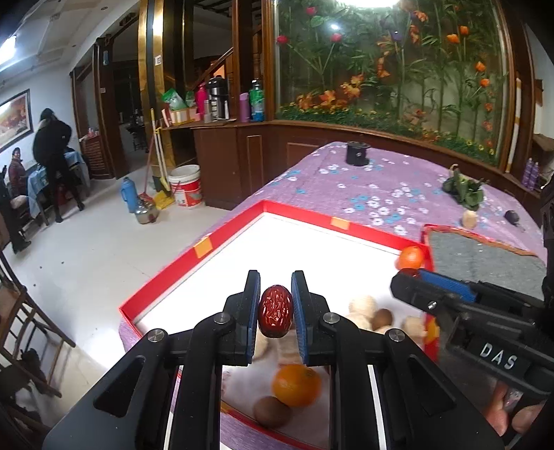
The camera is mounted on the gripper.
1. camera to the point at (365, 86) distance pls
I'd say 1110 mm.
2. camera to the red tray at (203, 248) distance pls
I'd say 242 mm.
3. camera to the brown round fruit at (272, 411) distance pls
I'd say 98 mm.
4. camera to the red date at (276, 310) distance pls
I'd say 97 mm.
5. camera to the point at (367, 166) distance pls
I'd say 566 mm.
